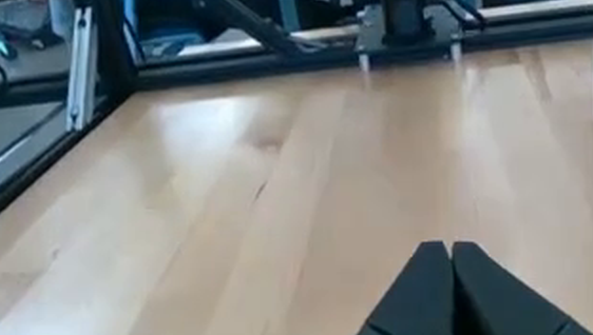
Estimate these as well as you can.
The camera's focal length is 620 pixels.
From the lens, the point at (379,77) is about 27.3 inches away.
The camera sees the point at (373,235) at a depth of 16.2 inches.
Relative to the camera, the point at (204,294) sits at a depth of 15.4 inches.
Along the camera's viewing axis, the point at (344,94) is 26.1 inches out.
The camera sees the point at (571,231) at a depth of 14.3 inches.
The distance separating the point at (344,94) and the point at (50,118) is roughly 13.7 inches.
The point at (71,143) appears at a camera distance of 27.5 inches.
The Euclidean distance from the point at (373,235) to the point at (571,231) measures 5.0 inches.
